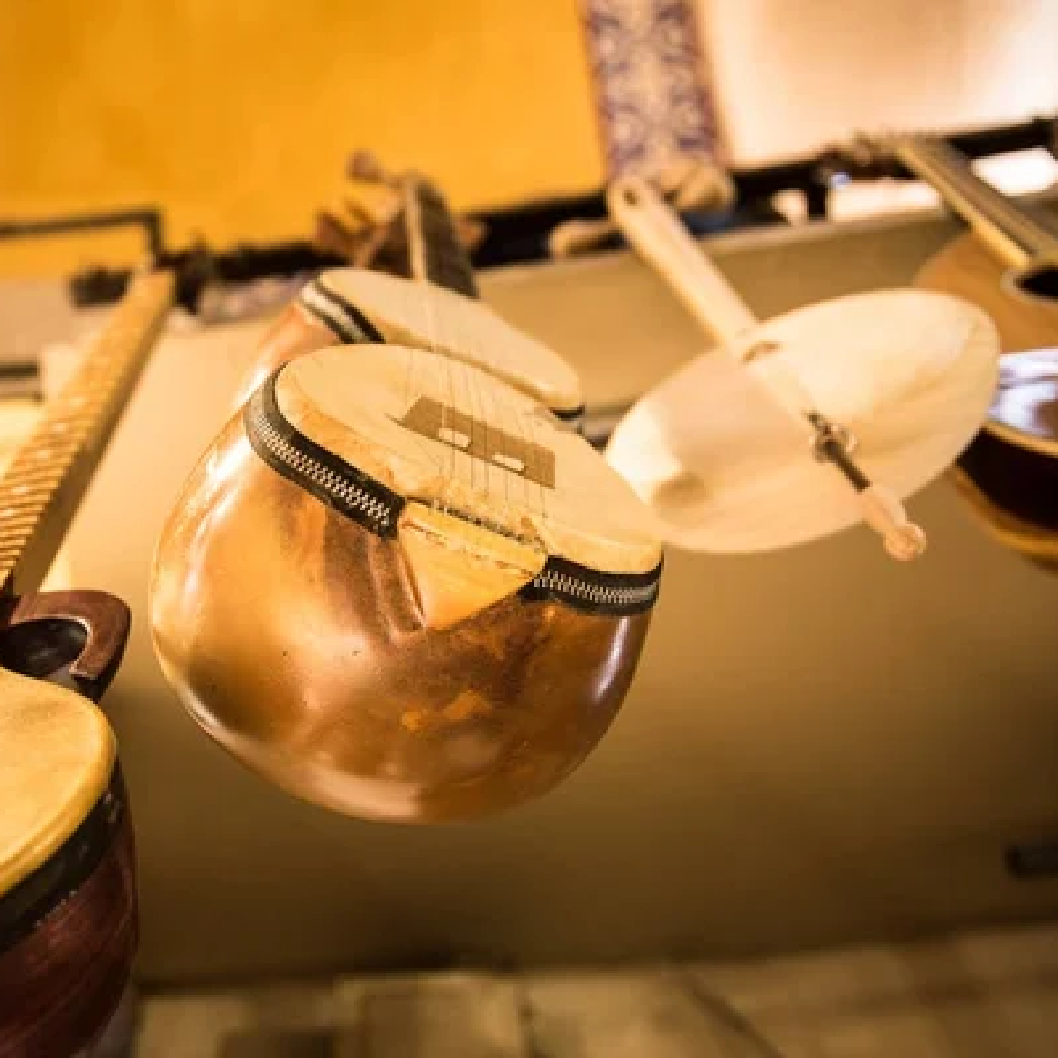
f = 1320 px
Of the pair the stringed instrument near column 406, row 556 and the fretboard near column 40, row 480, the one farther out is the fretboard.
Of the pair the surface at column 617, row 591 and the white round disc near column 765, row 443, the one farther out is the white round disc near column 765, row 443.
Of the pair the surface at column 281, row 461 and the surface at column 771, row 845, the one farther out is the surface at column 771, row 845.
